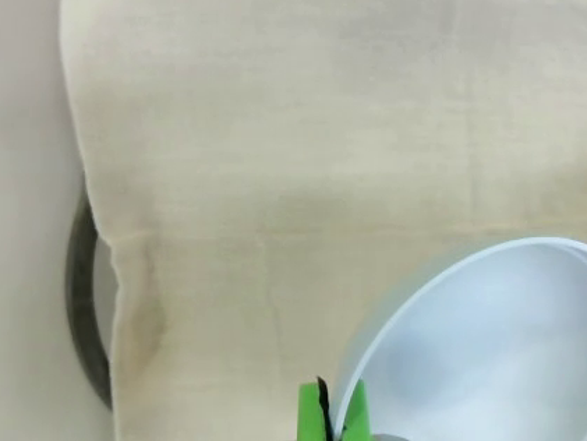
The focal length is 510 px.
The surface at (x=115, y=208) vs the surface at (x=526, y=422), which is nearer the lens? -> the surface at (x=526, y=422)
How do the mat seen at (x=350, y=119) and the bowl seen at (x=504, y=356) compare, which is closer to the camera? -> the bowl
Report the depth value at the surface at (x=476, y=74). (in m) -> about 0.254 meters
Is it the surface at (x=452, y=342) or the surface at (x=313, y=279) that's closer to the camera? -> the surface at (x=452, y=342)
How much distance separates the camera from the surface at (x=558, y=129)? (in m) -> about 0.269 meters
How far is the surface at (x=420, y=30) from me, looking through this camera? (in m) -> about 0.245 meters
